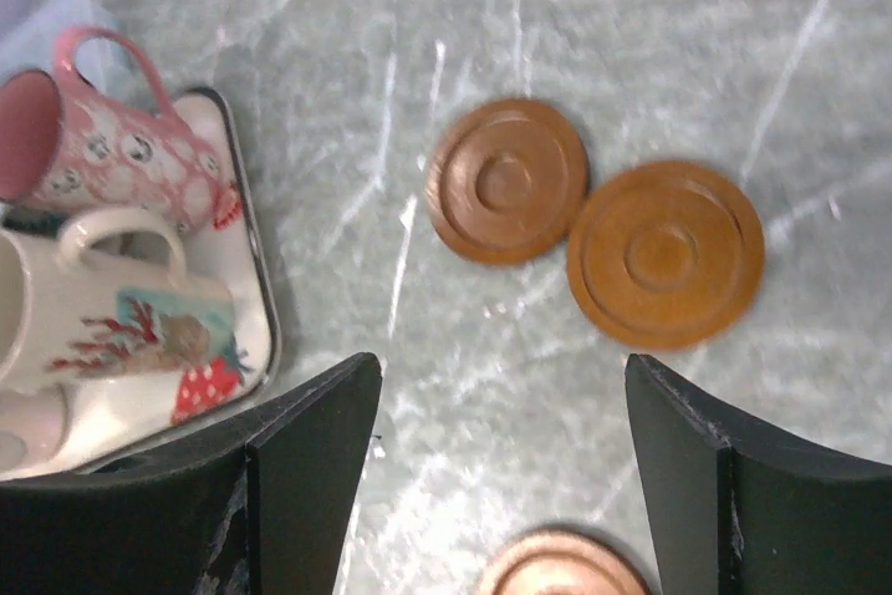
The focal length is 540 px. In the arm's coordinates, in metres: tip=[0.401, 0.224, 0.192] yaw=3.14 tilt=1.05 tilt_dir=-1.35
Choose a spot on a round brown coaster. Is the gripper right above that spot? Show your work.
Round brown coaster: pixel (506, 171)
Spot straight below the gripper: (626, 367)
Gap right in the image ≈ -0.070 m
Gap up in the image ≈ 0.125 m
Image right, in the arm's axes = (cos(yaw), sin(yaw)) = (cos(3.14), sin(3.14)) = (-1.000, 0.002)
Image up, in the arm's axes = (-sin(yaw), cos(yaw)) = (-0.002, -1.000)
Move = gap right × image right + gap up × image up = -0.070 × (-1.000, 0.002) + 0.125 × (-0.002, -1.000) = (0.070, -0.125) m
New position = tip + move = (0.401, 0.224) + (0.070, -0.125) = (0.471, 0.099) m
Distance to move = √(0.070² + (-0.125)²) = 0.143 m
Lined up (within 0.02 m)? 0.143 ≥ 0.02, so no
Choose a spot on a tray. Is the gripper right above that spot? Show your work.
Tray: pixel (126, 410)
Spot straight below the gripper: (626, 367)
Gap right in the image ≈ -0.416 m
Gap up in the image ≈ -0.035 m
Image right, in the arm's axes = (cos(yaw), sin(yaw)) = (cos(3.14), sin(3.14)) = (-1.000, 0.002)
Image up, in the arm's axes = (-sin(yaw), cos(yaw)) = (-0.002, -1.000)
Move = gap right × image right + gap up × image up = -0.416 × (-1.000, 0.002) + (-0.035) × (-0.002, -1.000) = (0.416, 0.034) m
New position = tip + move = (0.401, 0.224) + (0.416, 0.034) = (0.817, 0.258) m
Distance to move = √(0.416² + 0.034²) = 0.417 m
Lined up (within 0.02 m)? 0.417 ≥ 0.02, so no
